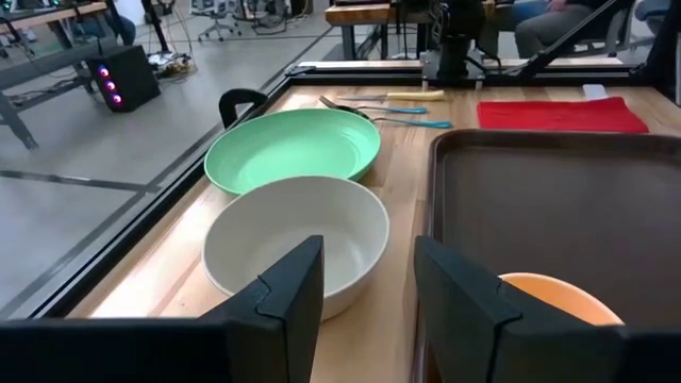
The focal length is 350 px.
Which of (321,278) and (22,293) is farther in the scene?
(22,293)

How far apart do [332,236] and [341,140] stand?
21.1 centimetres

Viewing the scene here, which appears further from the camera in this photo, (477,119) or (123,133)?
(123,133)

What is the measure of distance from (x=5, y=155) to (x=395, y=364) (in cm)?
360.8

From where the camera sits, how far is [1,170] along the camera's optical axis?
8.191 ft

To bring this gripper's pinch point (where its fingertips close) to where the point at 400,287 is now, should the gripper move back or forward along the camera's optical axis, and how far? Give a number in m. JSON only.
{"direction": "forward", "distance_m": 0.225}

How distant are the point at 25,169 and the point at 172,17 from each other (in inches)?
143.58

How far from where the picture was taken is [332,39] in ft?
14.39

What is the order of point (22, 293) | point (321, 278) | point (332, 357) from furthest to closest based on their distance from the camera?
1. point (22, 293)
2. point (332, 357)
3. point (321, 278)

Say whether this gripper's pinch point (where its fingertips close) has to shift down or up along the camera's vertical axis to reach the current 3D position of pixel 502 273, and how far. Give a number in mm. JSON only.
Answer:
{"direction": "down", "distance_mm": 58}

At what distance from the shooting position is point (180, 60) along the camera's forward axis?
3965mm

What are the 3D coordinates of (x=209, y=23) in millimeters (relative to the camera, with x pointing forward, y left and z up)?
(5302, 2077, 2646)

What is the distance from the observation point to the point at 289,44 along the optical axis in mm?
4623

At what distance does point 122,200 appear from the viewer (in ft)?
6.75

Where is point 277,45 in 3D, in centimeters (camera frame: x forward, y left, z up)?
(462.8, 88.7, 201.3)

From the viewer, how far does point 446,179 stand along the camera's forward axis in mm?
466

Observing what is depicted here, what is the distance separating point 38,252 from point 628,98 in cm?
240.6

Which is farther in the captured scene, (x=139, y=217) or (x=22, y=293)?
(x=22, y=293)

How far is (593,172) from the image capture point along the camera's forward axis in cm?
44.8

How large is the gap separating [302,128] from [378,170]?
0.17m

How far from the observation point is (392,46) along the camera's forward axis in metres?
3.10

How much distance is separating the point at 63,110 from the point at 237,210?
411.7 centimetres

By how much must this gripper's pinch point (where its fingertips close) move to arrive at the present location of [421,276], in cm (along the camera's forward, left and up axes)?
(-1.1, -1.2, -0.4)

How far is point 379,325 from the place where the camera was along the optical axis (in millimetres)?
305

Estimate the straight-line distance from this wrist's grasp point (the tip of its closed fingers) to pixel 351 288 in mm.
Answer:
170

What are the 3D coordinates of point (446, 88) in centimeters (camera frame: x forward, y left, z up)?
(72.4, -21.8, 22.2)

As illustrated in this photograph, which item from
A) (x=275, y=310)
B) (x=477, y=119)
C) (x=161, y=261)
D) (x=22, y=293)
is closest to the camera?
(x=275, y=310)
